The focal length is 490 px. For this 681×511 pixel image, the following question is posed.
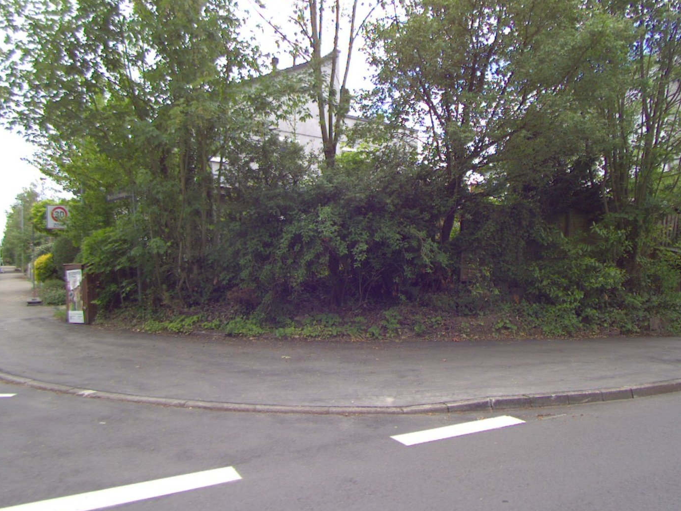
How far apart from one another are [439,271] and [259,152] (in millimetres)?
4566

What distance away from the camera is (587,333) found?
10823 millimetres

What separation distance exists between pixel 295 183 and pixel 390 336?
4.08 meters

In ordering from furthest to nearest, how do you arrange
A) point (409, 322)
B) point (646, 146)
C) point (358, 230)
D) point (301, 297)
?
point (646, 146) > point (301, 297) > point (409, 322) > point (358, 230)

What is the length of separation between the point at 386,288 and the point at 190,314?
164 inches

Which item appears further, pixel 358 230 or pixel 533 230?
pixel 533 230

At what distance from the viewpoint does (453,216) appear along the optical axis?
11.3 m

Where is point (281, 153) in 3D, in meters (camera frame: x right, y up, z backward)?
(-1.07, 1.76, -8.81)

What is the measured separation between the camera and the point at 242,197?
950 centimetres

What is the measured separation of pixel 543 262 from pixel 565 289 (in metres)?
0.78

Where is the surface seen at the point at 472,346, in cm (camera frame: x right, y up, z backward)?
(229, -153, -858)

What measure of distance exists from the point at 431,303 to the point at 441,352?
8.70 feet

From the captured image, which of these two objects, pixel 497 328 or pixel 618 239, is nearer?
pixel 497 328

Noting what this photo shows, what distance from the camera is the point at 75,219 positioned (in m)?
11.6

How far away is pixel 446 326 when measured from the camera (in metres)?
9.89

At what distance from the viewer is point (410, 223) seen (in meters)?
9.49

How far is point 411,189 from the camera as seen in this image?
36.2 ft

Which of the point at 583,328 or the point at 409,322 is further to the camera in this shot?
the point at 583,328

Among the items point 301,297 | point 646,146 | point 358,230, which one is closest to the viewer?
point 358,230

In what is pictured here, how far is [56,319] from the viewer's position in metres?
11.6

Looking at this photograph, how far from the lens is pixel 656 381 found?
6293 mm

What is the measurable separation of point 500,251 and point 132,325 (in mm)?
8483

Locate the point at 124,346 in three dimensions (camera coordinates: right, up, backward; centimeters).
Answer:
(-363, -147, -805)
